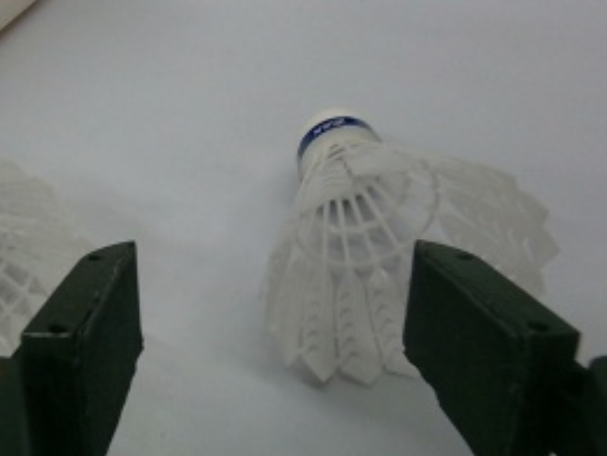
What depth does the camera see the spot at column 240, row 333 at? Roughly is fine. 14 centimetres
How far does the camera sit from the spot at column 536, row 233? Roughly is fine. 15 centimetres
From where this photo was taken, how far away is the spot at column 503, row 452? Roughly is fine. 8 centimetres
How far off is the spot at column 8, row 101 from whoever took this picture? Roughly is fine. 21 centimetres
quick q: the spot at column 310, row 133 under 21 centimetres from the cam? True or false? true
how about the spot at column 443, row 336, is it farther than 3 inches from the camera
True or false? true
